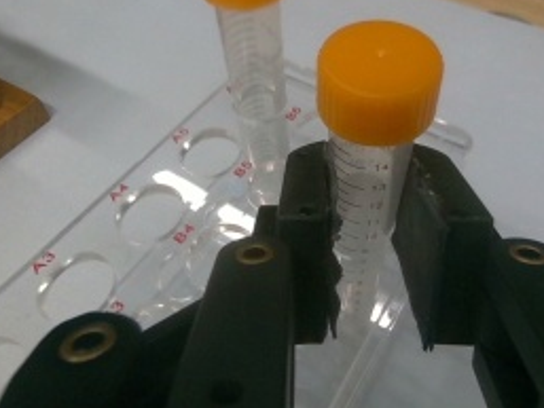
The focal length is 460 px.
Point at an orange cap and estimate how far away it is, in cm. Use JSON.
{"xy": [379, 64], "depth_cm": 6.1}
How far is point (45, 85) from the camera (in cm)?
25.8
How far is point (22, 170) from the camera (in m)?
0.219
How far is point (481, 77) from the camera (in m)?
0.254
